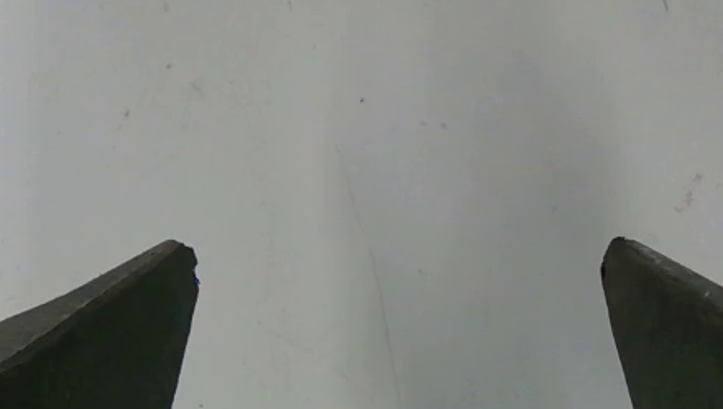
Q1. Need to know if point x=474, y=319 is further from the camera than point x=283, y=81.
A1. No.

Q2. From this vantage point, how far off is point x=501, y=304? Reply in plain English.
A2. Around 368mm.

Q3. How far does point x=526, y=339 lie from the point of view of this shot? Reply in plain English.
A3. Somewhere near 358mm.

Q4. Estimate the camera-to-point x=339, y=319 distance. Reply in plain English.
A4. Approximately 409mm.

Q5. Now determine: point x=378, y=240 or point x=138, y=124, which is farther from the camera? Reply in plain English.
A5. The farther one is point x=138, y=124.

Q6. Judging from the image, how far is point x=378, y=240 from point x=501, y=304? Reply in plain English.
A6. Around 82mm, point to point.

